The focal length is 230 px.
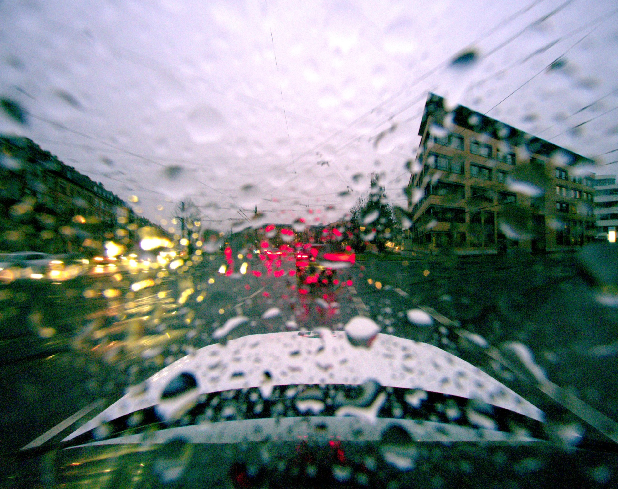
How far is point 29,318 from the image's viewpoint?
5.19m

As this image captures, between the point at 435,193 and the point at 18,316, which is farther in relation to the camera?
the point at 435,193

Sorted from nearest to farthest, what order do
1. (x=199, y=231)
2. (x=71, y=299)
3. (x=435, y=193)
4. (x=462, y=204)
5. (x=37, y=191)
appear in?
(x=71, y=299) < (x=199, y=231) < (x=435, y=193) < (x=462, y=204) < (x=37, y=191)

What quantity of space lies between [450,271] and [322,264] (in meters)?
7.77

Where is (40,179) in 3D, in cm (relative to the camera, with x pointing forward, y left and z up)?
(3698, 4363, 995)

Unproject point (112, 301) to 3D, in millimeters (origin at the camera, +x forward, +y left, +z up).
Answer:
(6499, 5650, -1626)

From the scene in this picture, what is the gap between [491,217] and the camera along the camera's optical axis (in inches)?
1473

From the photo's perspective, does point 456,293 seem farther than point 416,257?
No

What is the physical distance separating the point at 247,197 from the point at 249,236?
16803mm

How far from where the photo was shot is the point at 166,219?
86.0 ft

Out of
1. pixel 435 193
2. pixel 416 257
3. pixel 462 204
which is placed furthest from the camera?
pixel 462 204

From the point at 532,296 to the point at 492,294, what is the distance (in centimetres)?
98

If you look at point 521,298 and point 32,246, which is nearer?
point 521,298

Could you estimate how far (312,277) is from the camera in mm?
9623

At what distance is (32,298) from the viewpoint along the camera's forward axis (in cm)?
744

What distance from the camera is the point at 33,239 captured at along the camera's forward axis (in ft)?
114

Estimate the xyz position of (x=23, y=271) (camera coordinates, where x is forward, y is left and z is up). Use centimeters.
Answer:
(1245, 1564, -150)

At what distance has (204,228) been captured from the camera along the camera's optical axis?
92.1ft

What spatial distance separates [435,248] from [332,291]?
85.9 feet

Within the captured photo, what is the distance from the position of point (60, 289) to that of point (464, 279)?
1597 cm

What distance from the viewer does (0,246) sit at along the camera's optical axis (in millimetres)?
29381

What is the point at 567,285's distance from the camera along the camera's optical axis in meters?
7.90

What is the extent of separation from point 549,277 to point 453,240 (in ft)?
72.2
